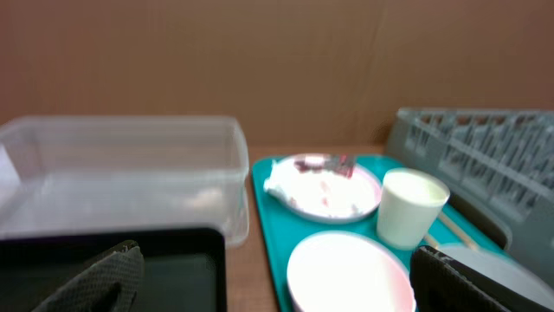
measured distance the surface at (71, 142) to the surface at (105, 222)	149 mm
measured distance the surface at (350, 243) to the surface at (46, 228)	383 mm
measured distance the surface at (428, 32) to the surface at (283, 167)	445 mm
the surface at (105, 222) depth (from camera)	375 mm
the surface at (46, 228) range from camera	359 mm
